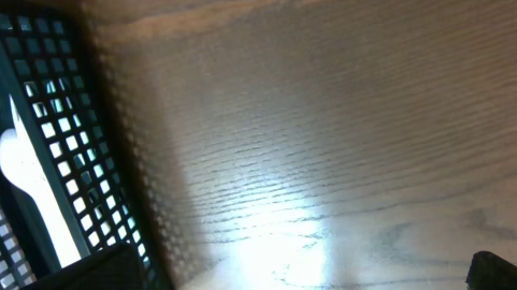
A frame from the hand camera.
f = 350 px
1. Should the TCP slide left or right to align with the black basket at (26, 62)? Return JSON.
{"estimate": "left"}
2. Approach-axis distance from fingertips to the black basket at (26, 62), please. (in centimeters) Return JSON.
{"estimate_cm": 12.0}
